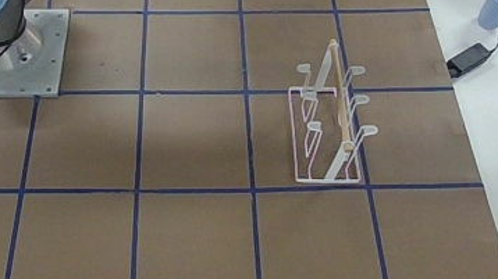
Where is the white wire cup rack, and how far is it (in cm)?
(327, 138), 111.3 cm
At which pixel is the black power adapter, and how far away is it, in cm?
(472, 56), 128.9 cm
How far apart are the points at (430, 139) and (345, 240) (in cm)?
31.1
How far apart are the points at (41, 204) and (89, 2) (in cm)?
54.4
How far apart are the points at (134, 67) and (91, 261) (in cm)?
46.1
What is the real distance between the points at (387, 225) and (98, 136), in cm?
62.8
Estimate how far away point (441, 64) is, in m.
1.213
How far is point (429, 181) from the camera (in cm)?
106.2
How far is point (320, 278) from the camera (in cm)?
97.2
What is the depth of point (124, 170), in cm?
108.6
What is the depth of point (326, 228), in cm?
102.0
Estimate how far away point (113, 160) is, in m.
1.093
